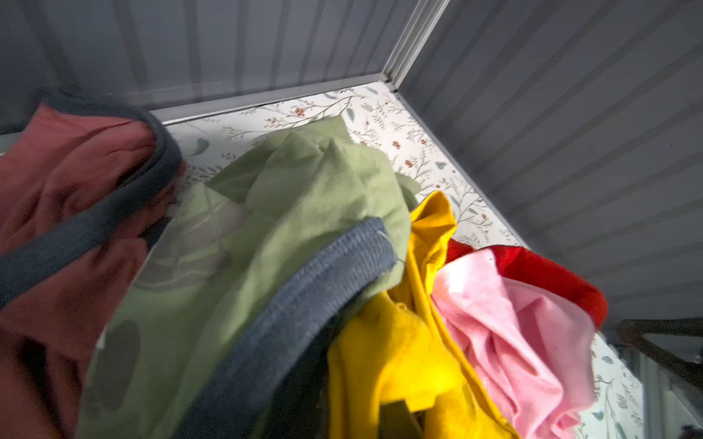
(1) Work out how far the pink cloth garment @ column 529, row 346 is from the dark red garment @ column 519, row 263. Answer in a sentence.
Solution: The segment joining the pink cloth garment @ column 529, row 346 and the dark red garment @ column 519, row 263 has a length of 125 millimeters.
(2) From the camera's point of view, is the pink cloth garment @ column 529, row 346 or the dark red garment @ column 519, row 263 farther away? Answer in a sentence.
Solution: Looking at the dark red garment @ column 519, row 263 and the pink cloth garment @ column 529, row 346, the one further back is the dark red garment.
